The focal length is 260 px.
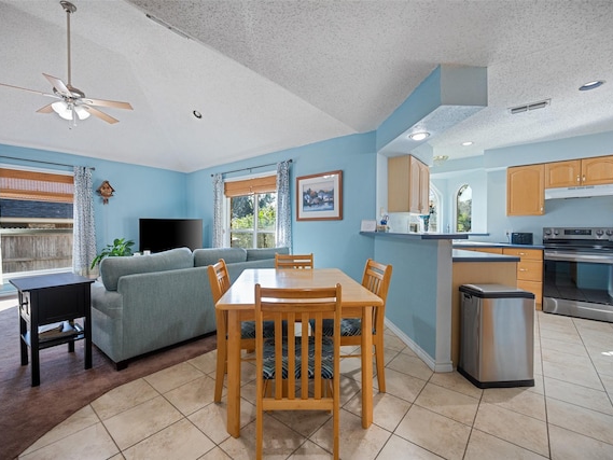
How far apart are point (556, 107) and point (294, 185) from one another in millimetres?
3306

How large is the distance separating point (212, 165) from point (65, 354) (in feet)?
14.0

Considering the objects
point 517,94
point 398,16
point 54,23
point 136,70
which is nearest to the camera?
point 398,16

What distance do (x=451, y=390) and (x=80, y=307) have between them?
2917 mm

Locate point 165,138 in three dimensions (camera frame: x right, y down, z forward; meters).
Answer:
(-2.81, -1.82, 5.30)

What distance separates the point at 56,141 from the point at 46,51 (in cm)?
177

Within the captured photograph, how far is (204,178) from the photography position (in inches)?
239

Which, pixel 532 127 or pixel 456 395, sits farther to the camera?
pixel 532 127

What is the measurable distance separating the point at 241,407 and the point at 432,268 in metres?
1.77

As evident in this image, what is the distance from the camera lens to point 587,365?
2.22 meters

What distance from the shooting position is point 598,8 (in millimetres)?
1477

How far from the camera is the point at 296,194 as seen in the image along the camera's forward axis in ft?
14.2

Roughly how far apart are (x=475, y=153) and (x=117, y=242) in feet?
22.1

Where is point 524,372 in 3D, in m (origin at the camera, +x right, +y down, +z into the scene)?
(1.61, 1.05, 1.94)

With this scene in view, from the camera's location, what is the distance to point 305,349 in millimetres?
1296

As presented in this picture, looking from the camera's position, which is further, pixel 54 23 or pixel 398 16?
pixel 54 23

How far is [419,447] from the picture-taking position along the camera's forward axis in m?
1.42

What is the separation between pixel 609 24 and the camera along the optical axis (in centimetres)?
160

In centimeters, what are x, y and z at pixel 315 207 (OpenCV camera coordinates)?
(14, -35, 412)

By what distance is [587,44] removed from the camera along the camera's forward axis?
5.83 ft

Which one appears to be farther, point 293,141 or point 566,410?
point 293,141

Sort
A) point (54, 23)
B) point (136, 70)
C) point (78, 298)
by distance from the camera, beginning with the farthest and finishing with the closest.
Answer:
point (136, 70)
point (54, 23)
point (78, 298)

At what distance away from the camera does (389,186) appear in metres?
3.59
